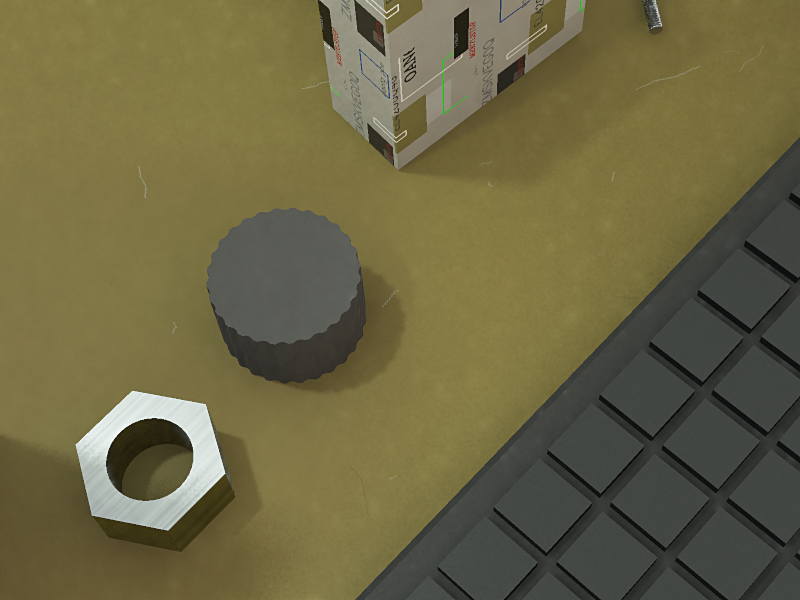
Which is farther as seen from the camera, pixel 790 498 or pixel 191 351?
pixel 191 351

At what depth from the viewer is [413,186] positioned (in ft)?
1.236

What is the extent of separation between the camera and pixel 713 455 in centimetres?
32.0

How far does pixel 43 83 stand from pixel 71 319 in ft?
0.257

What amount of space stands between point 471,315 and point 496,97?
0.227ft

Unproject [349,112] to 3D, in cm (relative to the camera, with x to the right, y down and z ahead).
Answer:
(-1.4, -5.2, 38.0)

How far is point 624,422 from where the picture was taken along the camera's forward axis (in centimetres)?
32.8

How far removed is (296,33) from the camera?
402 mm

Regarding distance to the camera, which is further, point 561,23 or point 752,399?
point 561,23

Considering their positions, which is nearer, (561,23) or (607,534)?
(607,534)

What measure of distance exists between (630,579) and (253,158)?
15.7 cm

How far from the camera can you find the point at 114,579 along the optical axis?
1.081ft

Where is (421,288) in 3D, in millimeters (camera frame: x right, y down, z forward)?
(6, -3, 362)

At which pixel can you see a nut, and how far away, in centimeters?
[140,434], 33.6 centimeters

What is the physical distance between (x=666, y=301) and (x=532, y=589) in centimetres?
8.2

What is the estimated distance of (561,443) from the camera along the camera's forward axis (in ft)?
1.059

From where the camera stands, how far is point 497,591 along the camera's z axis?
307 millimetres

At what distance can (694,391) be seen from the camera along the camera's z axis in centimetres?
32.8
